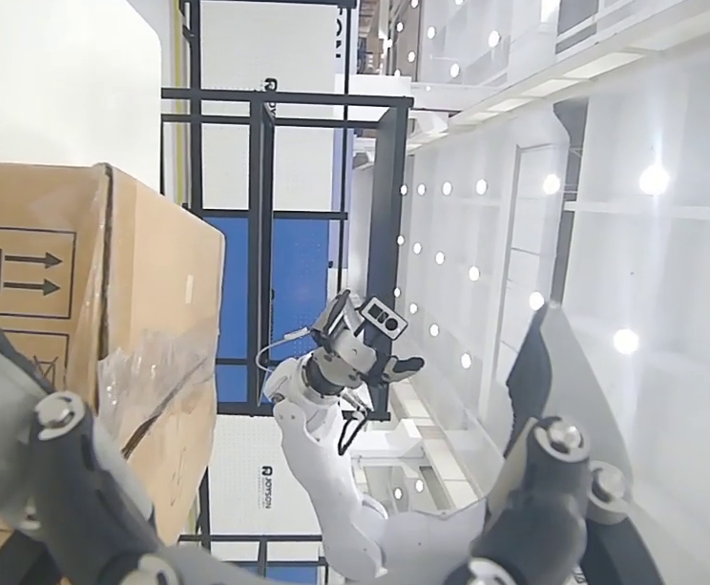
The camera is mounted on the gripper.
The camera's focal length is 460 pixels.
(1) Pixel <567, 213> closer than 2.7 m to the lens?
Solution: No.
(2) How far off is pixel <709, 412> from whoever took this picture? Report lengths in m. Leave out the unit.
Solution: 4.41
(3) Pixel <448, 336> further away than pixel <538, 42>?
Solution: Yes.
(4) What is the depth value of pixel <644, 338>? Report lengths in m. Leave out the unit.
Solution: 4.98
(5) Give me the range from the camera to pixel <278, 80>. Report lengths in m. Leave out the unit.
Solution: 2.90
(6) Checking: how far is pixel <219, 501> from my camera right now? Report lengths in m. Leave out the unit.
Solution: 3.40
(7) Quick check: how far is pixel <538, 42> from pixel <278, 80>? Report lengths in m. Leave out the unit.
Solution: 3.90
(8) Distance, pixel <709, 412> to pixel <219, 501>? Report lengths in m. Leave out the unit.
Solution: 4.48
